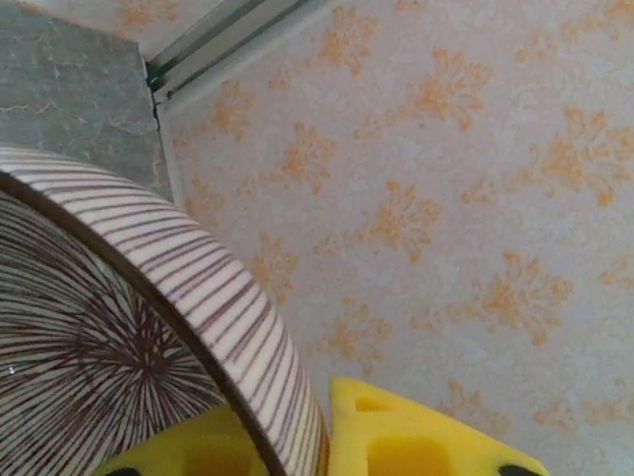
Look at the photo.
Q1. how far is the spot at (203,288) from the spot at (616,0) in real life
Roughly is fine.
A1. approx. 0.32 m

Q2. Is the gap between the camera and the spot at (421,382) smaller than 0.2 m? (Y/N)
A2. N

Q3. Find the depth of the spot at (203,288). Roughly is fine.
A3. approx. 0.06 m

